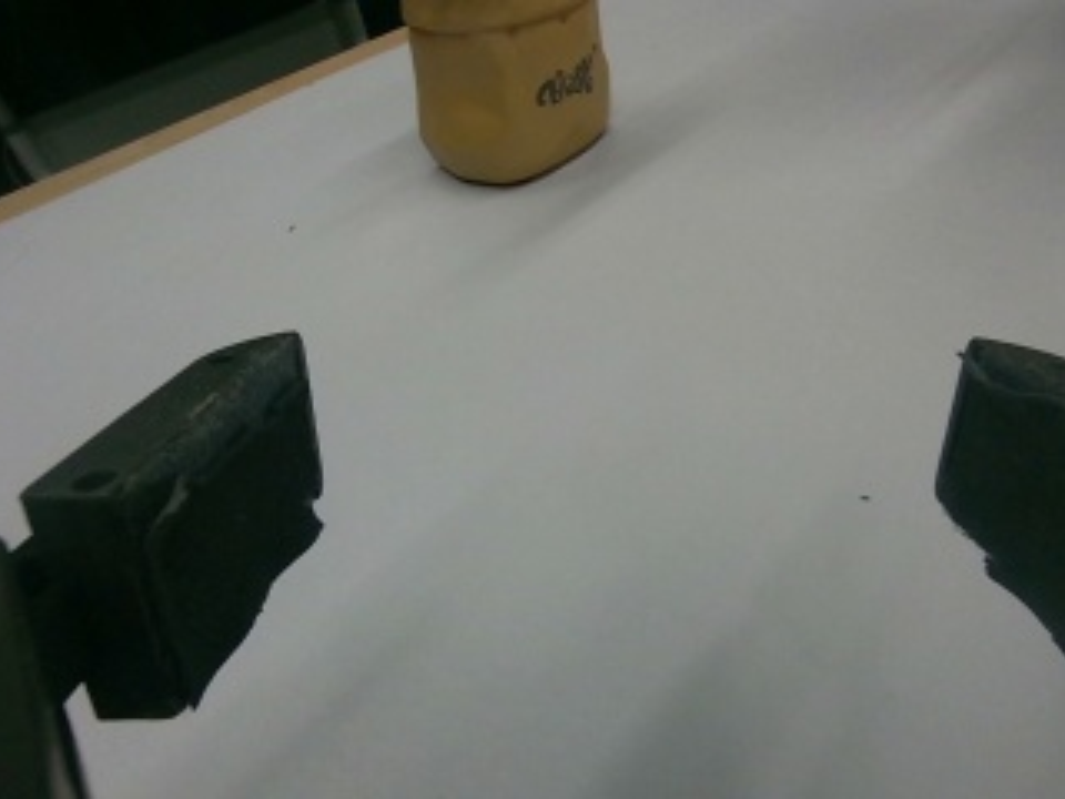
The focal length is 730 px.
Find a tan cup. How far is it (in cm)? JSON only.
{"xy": [514, 84], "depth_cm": 27.1}
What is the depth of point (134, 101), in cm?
149.6
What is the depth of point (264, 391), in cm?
8.4
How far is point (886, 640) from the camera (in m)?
0.141
